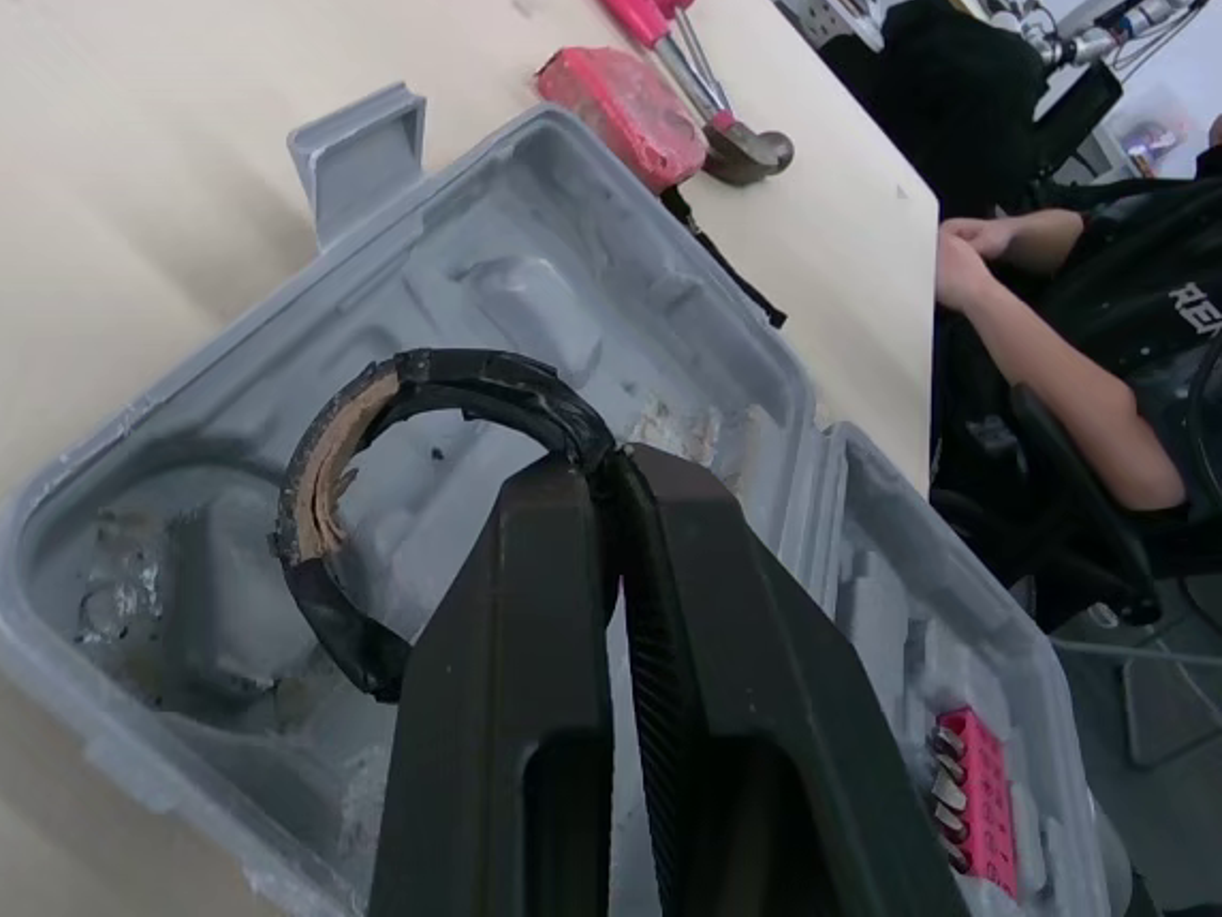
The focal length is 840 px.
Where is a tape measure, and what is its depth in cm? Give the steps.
Position in the image: (624, 112)
Edges: (561, 50), (699, 168)
Size in the image = √((699 - 561)² + (168 - 50)²) = 182 px
Actual size ≈ 6.3 cm
Depth = focal length × actual size / size in the image = 840 × 6.3 / 182 = 29.1 cm
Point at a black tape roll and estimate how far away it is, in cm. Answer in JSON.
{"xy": [477, 377], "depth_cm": 9.7}
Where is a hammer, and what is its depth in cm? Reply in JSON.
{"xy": [744, 150], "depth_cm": 33.8}
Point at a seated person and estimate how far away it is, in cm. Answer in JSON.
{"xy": [1054, 360], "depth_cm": 83.2}
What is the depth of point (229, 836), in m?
0.092
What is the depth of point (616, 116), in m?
0.266
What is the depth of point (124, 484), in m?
0.109
